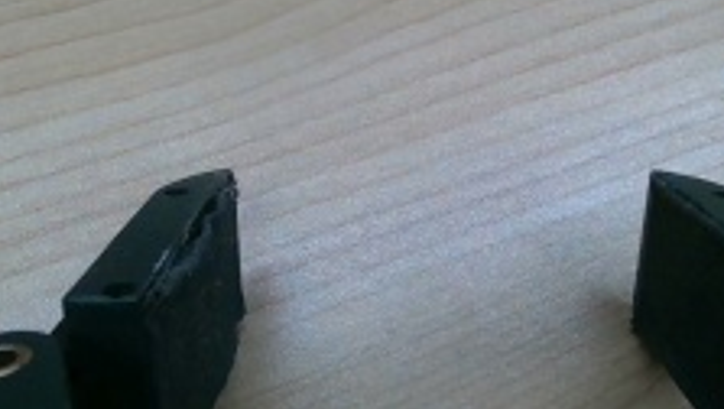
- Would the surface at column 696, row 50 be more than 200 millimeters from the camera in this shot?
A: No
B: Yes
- A
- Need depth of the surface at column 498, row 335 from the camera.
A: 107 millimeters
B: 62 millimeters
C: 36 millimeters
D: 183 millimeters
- A
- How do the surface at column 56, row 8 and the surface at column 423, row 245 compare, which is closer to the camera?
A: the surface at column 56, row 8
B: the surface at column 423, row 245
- B
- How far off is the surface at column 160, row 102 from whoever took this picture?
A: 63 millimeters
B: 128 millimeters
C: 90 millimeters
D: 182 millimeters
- B
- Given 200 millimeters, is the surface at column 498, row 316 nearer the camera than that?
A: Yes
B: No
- A
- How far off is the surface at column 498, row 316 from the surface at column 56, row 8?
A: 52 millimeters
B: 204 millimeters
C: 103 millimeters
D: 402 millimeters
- C
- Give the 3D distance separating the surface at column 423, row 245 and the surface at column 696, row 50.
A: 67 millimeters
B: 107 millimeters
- A
